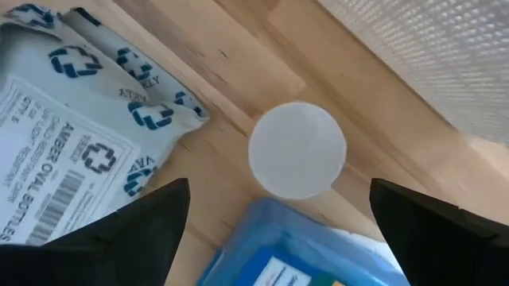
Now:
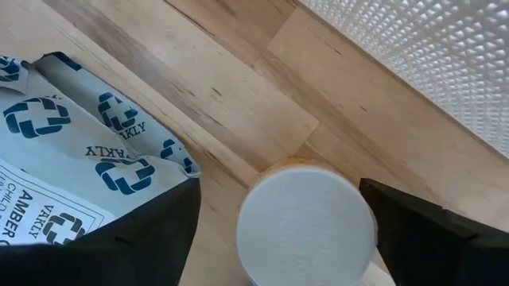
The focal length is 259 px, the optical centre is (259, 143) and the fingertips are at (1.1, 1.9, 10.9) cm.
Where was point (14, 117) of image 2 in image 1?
[58, 59]
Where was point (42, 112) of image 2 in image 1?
[79, 58]
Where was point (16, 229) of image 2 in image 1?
[59, 155]
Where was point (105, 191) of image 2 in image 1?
[134, 126]
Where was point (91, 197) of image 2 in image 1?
[122, 130]
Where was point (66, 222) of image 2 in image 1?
[101, 150]
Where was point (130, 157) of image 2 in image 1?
[151, 102]
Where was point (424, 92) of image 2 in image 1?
[388, 63]
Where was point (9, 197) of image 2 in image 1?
[54, 127]
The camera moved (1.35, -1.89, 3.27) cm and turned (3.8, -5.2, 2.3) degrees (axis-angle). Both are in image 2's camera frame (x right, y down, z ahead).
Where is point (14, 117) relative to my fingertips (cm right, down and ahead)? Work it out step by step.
Match in image 1: (58, 59)
Lens distortion: small
With the camera's turn undone = (58, 59) rotated by (-3.8, 5.2, -2.3) degrees = (94, 89)
Disparity in x = 94 − 14 = 80 px
Pixels from centre = 94 − 259 = -165 px
Depth = (focal length × move right − pixels from centre × move ahead) / disparity = (259 × 1.35 − (-165) × 3.27) / 80 = (349.65 − (-539.55)) / 80 = 889.2 / 80 = 11.1 cm
Right of the camera ≈ -10.7 cm
Down from the camera ≈ -1.1 cm
From the fingertips = (right, down, depth) − fingertips = (-10.7, -1.1, 11.1) − (1.1, 1.9, 10.9) = (-11.8, -3.0, 0.2) cm
Between the fingers? no
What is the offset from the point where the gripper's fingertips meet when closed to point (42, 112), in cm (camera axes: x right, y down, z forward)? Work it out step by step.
Match in image 1: (79, 58)
Lens distortion: small
With the camera's turn undone = (79, 58) rotated by (-3.8, 5.2, -2.3) degrees = (112, 87)
Disparity in x = 112 − 42 = 70 px
Pixels from centre = 112 − 259 = -147 px
Depth = (focal length × move right − pixels from centre × move ahead) / disparity = (259 × 1.35 − (-147) × 3.27) / 70 = (349.65 − (-480.69)) / 70 = 830.34 / 70 = 11.9 cm
Right of the camera ≈ -10.1 cm
Down from the camera ≈ -1.5 cm
From the fingertips = (right, down, depth) − fingertips = (-10.1, -1.5, 11.9) − (1.1, 1.9, 10.9) = (-11.2, -3.4, 1.0) cm
Between the fingers? no
